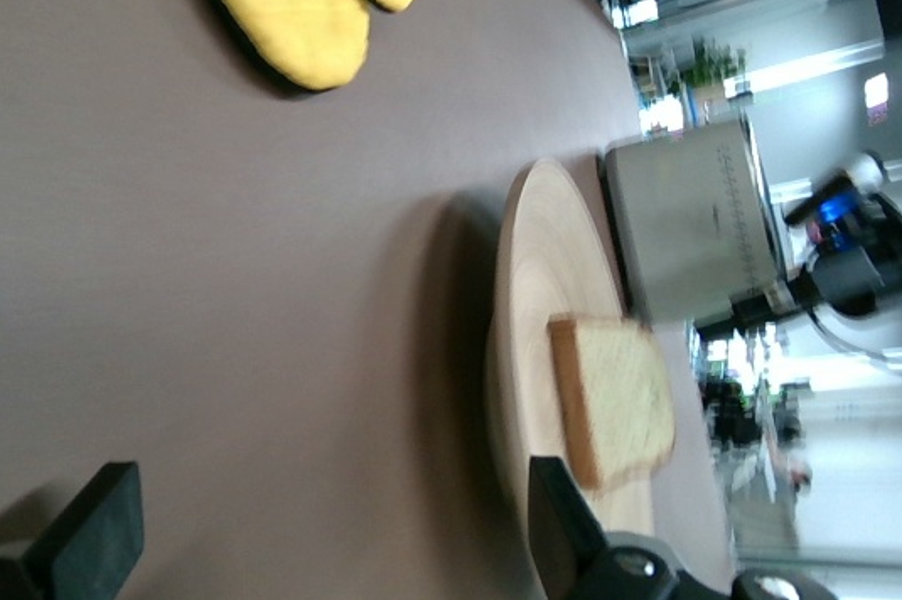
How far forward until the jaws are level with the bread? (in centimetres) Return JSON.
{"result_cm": 24.0}
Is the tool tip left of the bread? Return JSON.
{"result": true}
